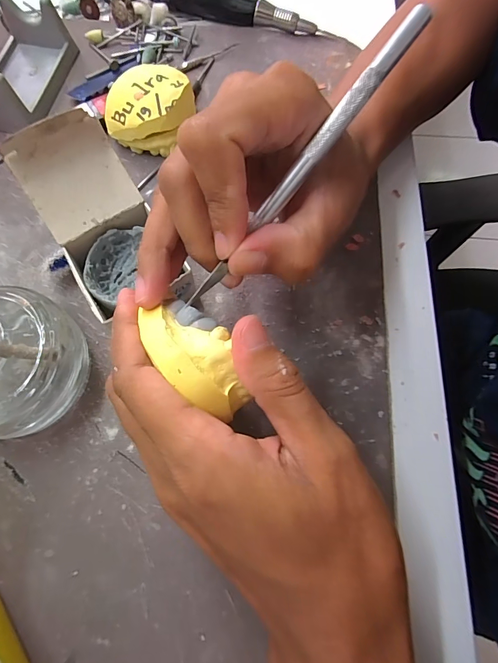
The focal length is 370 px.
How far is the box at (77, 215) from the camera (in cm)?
20.6
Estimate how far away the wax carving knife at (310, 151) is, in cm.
14.2
